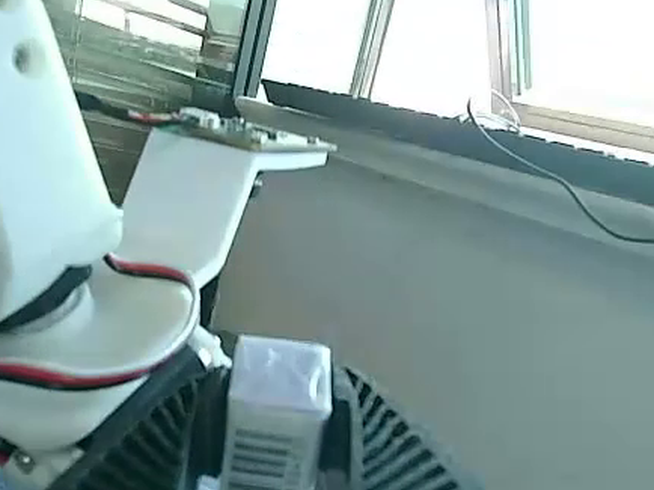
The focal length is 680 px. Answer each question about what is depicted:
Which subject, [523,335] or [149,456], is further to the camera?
[523,335]

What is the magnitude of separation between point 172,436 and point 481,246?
462 millimetres

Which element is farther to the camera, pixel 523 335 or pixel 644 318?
pixel 523 335

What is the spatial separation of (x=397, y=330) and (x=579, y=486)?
193 mm

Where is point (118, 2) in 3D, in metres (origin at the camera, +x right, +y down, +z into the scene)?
(-0.207, -0.241, 0.675)

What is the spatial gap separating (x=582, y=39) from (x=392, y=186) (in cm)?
49.1

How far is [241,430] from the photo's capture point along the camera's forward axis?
11.4cm

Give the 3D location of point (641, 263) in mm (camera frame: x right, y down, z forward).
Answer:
(204, 12, 449)

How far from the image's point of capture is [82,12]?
0.66 metres

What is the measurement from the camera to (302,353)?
0.407 feet

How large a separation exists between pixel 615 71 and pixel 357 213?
1.594ft

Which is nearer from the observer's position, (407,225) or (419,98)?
(407,225)

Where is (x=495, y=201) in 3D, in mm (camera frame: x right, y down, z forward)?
(123, -32, 503)

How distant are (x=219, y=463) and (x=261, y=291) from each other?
0.64 meters

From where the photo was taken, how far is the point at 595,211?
0.43 metres

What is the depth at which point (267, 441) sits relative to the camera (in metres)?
0.12

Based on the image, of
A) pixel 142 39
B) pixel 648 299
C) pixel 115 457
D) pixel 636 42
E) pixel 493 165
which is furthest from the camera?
pixel 636 42

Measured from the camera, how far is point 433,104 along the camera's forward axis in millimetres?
989

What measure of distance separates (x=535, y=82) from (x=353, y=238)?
1.706ft

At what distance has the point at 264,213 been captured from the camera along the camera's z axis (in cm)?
74.6

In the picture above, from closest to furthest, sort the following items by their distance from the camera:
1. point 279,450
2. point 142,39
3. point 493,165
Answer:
point 279,450 → point 493,165 → point 142,39

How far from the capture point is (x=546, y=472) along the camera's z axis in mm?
503

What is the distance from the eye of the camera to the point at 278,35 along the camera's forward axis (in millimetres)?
784
